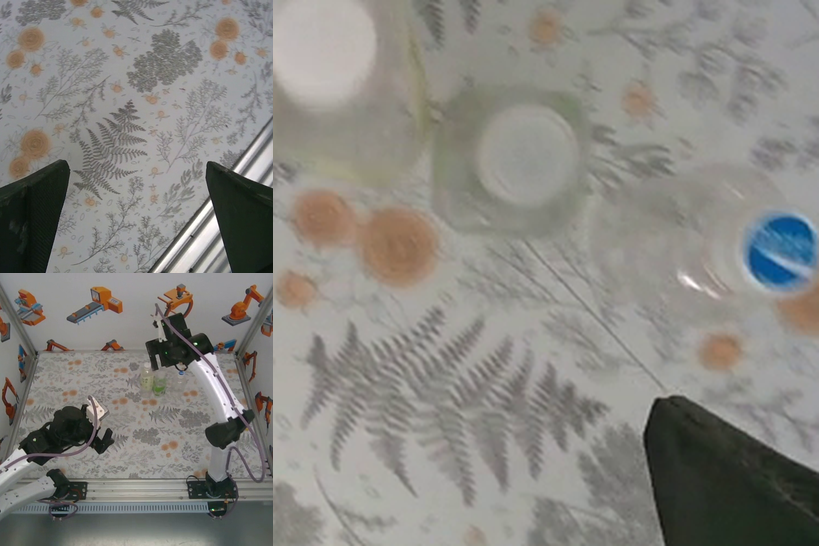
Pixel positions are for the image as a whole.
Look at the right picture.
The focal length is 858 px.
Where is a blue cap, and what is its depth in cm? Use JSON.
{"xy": [780, 247], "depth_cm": 27.6}
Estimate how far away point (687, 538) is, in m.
0.13
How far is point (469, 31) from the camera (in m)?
0.43
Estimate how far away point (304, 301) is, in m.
0.44
